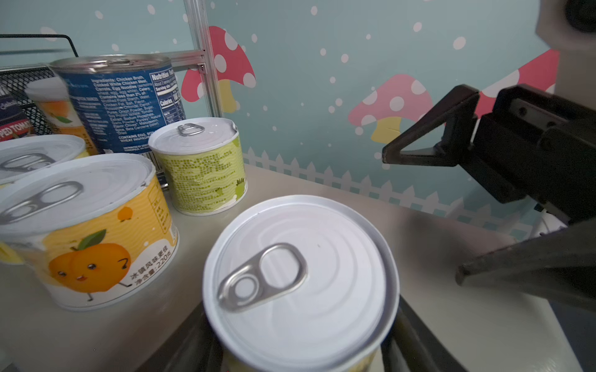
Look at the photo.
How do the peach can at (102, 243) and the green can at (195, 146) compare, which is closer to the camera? peach can
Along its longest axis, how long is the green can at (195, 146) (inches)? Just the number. 3.7
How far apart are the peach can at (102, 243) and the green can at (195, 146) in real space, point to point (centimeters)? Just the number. 8.6
